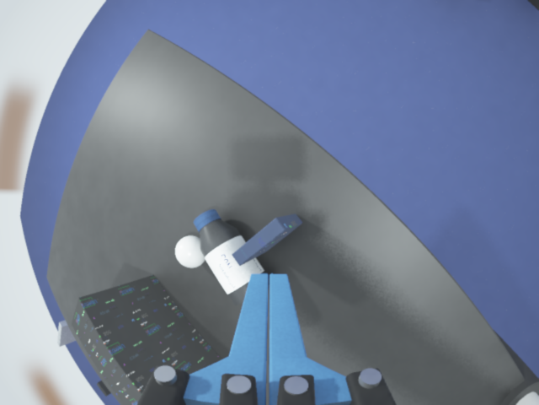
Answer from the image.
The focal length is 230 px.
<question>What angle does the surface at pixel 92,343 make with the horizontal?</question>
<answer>0°.</answer>
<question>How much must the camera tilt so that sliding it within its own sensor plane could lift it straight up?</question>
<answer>71°.</answer>
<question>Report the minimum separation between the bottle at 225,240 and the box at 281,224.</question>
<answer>0.3in.</answer>
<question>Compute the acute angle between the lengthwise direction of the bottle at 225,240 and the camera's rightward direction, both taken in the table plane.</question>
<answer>54°.</answer>
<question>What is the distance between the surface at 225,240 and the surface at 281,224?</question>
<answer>3.0in.</answer>
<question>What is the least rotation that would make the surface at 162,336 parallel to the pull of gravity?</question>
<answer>0°.</answer>
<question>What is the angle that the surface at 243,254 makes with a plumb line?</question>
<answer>89°.</answer>
